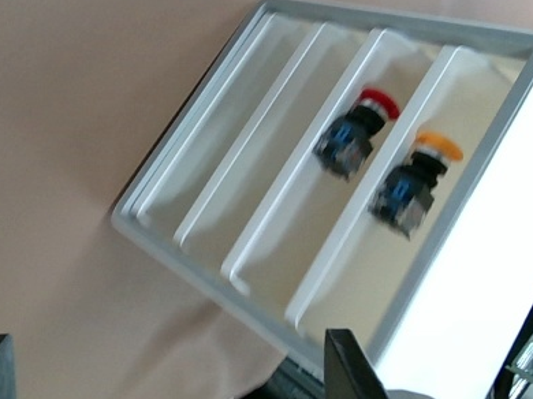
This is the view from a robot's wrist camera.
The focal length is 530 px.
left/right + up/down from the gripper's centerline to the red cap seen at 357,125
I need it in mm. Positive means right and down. [138, -53]
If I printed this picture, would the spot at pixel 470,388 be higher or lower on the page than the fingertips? lower
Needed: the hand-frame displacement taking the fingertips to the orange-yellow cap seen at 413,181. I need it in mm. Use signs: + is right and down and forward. [167, -14, 236]
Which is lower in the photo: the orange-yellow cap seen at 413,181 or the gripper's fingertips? the gripper's fingertips
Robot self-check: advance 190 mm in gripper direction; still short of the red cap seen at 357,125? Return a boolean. true
